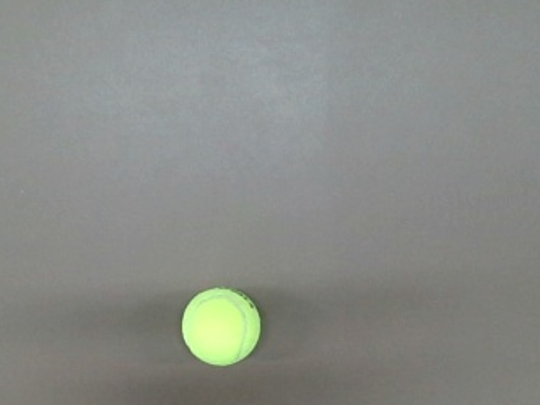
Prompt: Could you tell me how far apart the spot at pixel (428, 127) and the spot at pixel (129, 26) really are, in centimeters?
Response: 26.6

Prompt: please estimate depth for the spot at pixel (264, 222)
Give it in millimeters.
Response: 553

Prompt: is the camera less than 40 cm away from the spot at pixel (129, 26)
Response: No

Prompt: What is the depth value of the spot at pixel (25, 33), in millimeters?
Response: 536

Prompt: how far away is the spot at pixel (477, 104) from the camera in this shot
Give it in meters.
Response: 0.558

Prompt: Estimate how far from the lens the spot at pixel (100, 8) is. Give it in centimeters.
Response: 53.8

